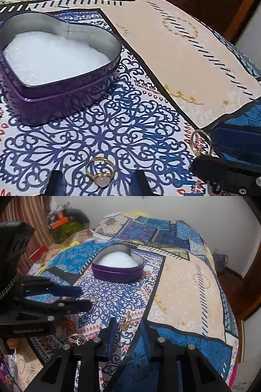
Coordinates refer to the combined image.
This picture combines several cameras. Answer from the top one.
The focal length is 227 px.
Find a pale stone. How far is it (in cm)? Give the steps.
Pixel: (100, 172)
Opposite edges: (89, 161), (111, 180)
Apparent span = sqrt((111 - 89)^2 + (180 - 161)^2) = 29 px
Actual span ≈ 1.8 cm
Distance = focal length * actual span / apparent span = 227 * 1.8 / 29 = 14.1 cm
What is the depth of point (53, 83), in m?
0.131
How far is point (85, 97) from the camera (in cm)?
15.7
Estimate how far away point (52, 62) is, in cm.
15.9
